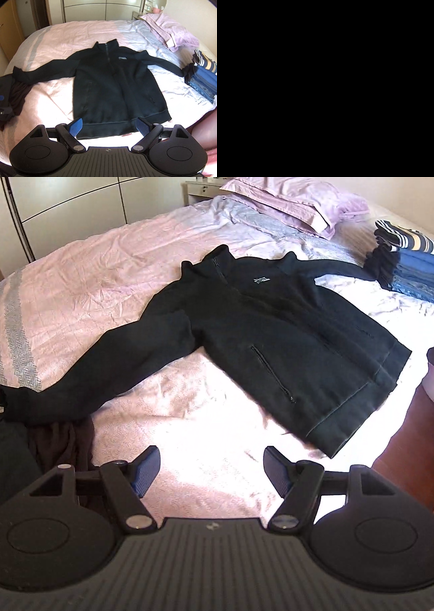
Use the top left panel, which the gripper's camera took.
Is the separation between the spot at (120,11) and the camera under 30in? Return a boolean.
False
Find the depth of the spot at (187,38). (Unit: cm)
61.6cm.
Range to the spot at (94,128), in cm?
36.6cm.
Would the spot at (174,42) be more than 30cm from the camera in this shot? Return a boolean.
True
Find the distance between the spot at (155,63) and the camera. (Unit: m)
0.644m.
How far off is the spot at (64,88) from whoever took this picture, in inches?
18.3in.
